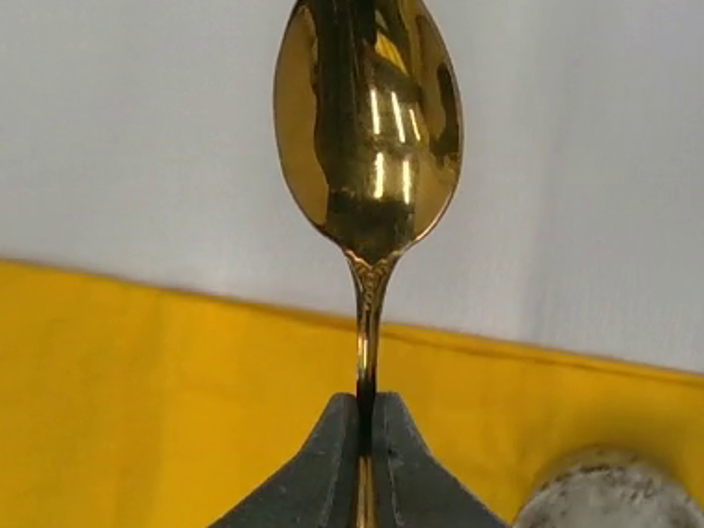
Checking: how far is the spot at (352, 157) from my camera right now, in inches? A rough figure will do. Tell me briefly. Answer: I'd say 5 in.
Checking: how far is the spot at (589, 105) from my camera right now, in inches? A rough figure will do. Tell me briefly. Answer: I'd say 10 in.
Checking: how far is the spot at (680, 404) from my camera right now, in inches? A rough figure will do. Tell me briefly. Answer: I'd say 10 in.
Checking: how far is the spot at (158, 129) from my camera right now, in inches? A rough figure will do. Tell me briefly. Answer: I'd say 13 in.
